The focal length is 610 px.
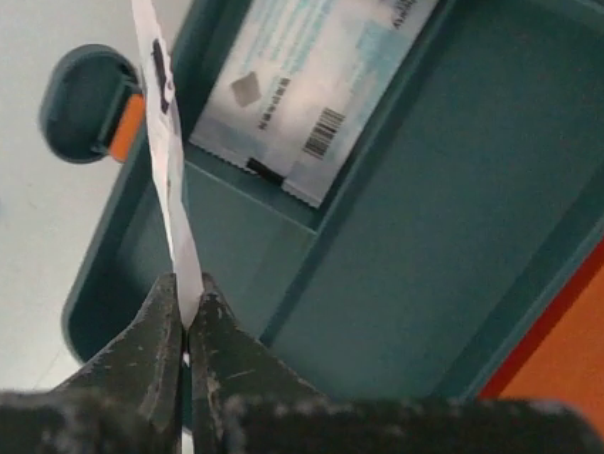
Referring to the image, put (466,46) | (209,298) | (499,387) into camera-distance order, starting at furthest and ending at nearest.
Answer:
(499,387) > (466,46) > (209,298)

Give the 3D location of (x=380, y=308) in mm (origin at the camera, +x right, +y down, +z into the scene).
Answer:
(30, 33, 260)

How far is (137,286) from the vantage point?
26.7cm

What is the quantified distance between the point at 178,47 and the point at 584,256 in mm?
153

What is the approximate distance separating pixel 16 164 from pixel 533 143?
309 mm

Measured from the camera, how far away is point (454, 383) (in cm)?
24.9

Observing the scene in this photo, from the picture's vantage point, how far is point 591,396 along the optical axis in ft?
0.907

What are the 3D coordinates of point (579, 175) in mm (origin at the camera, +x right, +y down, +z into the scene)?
(95, -18, 234)

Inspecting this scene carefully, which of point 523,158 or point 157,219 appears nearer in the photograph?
point 523,158

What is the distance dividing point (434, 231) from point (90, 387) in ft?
0.619

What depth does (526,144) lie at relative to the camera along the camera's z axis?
232 mm

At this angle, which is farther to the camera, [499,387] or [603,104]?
[499,387]

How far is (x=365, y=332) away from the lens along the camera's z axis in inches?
10.39

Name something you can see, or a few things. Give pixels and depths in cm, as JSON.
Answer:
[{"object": "teal divided tray", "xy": [493, 151], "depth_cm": 23.4}]

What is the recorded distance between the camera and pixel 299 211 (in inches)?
9.36

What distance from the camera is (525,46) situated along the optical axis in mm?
221

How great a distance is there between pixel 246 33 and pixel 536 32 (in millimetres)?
97

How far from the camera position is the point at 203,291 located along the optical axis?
0.124 meters
